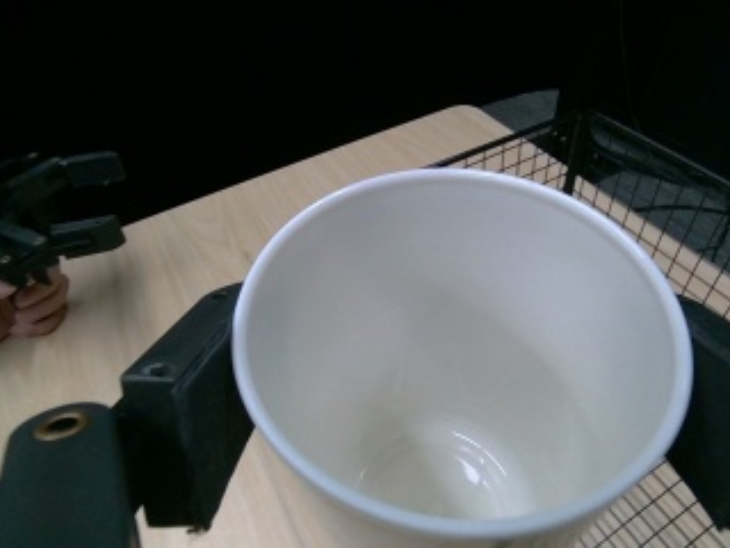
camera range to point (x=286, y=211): 20.4 inches.
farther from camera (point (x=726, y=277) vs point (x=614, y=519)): Point (x=726, y=277).
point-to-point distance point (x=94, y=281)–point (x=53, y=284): 2.3 inches.
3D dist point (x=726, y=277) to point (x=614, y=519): 9.4 inches.
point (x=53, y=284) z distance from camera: 16.3 inches.
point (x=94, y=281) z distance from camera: 18.6 inches.
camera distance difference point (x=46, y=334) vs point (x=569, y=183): 4.3 inches.
